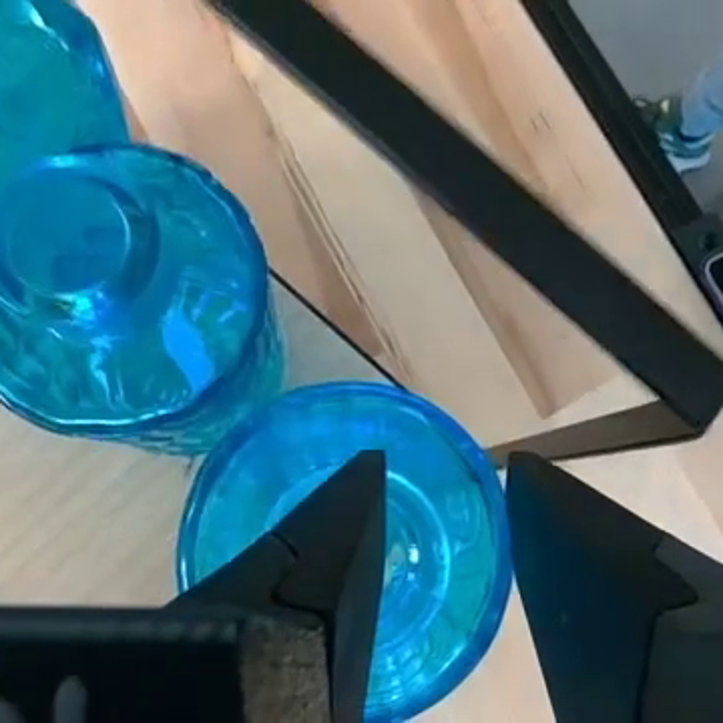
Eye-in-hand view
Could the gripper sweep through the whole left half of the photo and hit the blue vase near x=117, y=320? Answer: Yes.
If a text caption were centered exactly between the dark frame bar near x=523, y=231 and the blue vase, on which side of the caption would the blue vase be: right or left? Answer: Left.
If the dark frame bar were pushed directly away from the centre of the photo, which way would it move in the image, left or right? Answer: Right.
